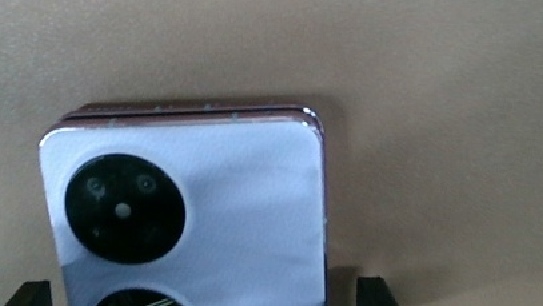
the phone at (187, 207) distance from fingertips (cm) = 4.7
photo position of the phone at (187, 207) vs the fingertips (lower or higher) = higher
